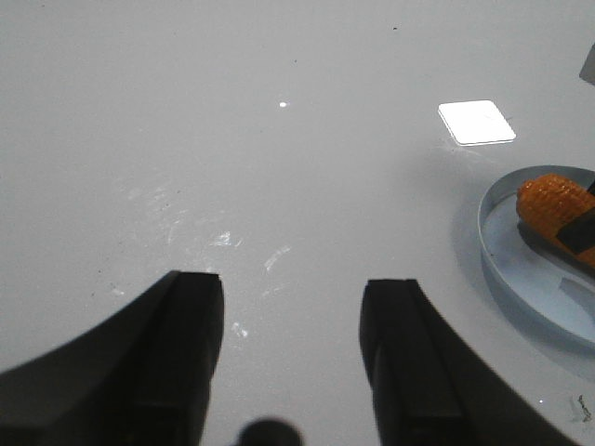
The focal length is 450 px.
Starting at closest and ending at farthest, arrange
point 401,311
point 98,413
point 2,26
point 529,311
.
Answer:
point 98,413, point 401,311, point 529,311, point 2,26

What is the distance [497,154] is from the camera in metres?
0.47

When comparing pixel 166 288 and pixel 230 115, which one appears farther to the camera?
pixel 230 115

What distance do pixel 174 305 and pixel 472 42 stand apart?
0.64 m

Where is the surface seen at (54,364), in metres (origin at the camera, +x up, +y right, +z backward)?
(-0.025, -0.038, -0.071)

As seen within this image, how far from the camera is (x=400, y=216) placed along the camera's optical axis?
413 millimetres

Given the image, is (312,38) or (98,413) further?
(312,38)

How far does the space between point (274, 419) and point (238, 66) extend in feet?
1.38

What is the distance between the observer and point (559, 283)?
368mm

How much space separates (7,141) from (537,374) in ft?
1.69

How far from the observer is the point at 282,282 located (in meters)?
0.36

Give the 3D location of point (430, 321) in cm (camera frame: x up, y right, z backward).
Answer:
(-2.4, 2.7, -9.3)

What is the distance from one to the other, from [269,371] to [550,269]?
24.3 cm

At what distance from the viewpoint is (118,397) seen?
0.237ft

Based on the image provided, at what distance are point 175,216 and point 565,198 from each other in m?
0.33

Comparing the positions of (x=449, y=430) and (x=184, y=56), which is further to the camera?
(x=184, y=56)

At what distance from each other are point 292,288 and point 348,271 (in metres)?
0.05

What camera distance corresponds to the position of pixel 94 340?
7.9 cm

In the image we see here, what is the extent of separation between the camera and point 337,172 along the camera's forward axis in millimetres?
449

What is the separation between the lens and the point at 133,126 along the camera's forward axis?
1.598 feet

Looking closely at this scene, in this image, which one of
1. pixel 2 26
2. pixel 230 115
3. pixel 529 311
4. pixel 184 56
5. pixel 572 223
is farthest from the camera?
pixel 2 26

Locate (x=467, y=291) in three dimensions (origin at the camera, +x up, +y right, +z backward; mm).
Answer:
(-70, 133, -362)

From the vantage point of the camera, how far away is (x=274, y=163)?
0.45 meters
